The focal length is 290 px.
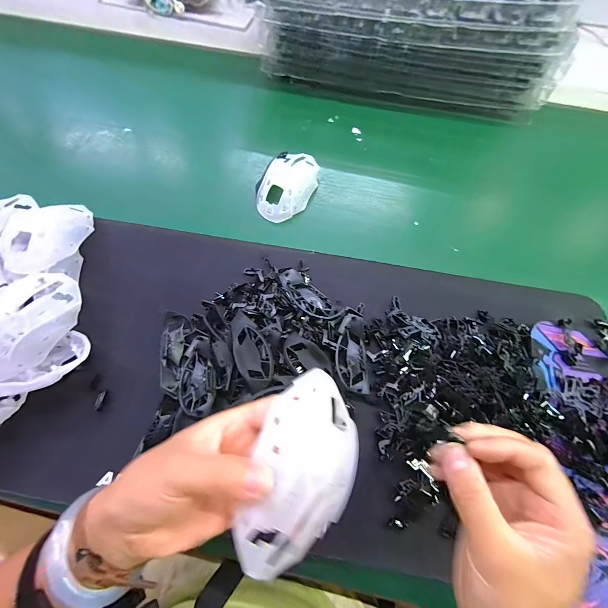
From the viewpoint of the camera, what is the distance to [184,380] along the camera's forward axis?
296 millimetres

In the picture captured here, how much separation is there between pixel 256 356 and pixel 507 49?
1.724ft

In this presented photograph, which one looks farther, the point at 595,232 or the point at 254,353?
the point at 595,232

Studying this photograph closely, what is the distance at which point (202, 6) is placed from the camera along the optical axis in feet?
1.908

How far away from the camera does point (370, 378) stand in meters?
0.310

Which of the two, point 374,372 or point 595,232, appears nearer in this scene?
point 374,372

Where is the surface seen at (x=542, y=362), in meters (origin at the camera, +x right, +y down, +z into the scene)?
(0.253, 0.062, 0.312)

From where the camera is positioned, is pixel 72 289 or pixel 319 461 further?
pixel 72 289

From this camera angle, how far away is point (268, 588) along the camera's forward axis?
0.305 meters

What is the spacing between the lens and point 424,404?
29.0cm

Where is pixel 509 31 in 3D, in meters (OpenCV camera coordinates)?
(0.261, -0.345, 0.373)

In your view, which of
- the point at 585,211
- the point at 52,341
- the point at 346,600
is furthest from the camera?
the point at 585,211

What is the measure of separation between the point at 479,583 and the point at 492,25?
562 millimetres

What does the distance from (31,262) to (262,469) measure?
33.2 centimetres

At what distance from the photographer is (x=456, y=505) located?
17.2 centimetres

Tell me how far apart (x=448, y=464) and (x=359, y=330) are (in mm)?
150

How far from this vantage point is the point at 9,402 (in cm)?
28.1

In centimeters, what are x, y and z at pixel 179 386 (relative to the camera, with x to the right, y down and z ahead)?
(-12.4, 8.2, 29.2)

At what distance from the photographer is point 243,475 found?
15.2 cm

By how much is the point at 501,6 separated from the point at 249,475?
22.00 inches

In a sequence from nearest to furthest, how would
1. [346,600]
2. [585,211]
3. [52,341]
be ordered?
[52,341]
[346,600]
[585,211]

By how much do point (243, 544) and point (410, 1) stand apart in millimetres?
575

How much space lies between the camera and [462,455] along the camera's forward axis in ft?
0.601
